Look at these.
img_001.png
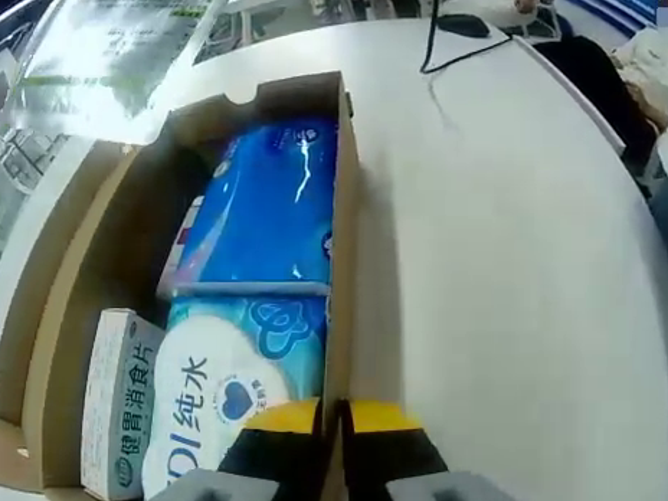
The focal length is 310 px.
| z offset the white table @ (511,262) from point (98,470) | 99 mm |
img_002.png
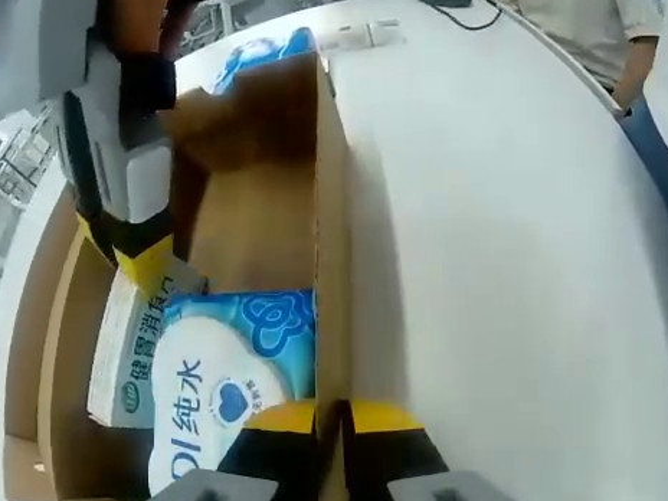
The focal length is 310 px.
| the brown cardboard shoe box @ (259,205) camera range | 234 mm |
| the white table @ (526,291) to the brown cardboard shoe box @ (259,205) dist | 200 mm |
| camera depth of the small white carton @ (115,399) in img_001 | 116 mm |
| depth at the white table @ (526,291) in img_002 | 156 mm |
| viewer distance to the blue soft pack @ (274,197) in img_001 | 169 mm |
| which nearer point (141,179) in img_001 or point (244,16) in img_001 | point (141,179) in img_001 |
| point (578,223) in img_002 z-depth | 163 mm |
